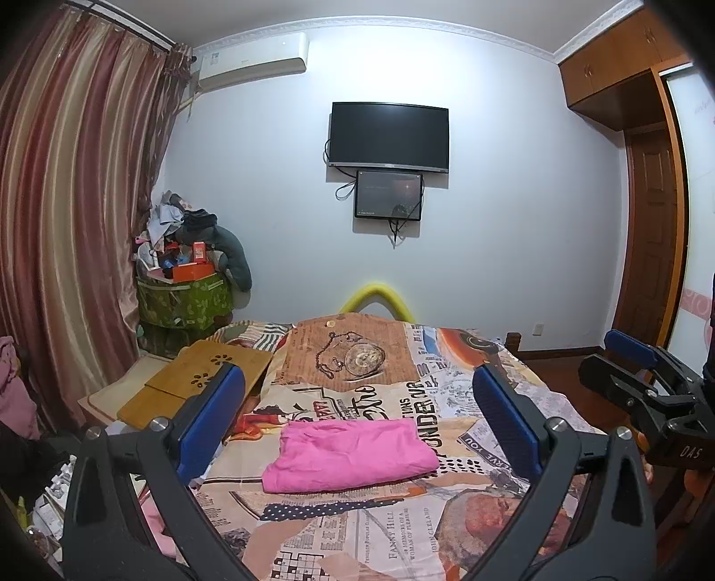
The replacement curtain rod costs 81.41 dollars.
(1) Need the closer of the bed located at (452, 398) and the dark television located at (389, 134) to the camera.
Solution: The bed
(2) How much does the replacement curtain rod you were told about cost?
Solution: It costs 81.41 dollars.
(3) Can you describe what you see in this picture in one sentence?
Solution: A folded pink cloth lies on a bed with a newspaper-style print cover, with gripper jaws in front of it and two dark screens, an air conditioner and striped curtains beyond.
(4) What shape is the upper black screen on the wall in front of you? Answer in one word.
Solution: Rectangular
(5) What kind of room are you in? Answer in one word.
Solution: Bedroom
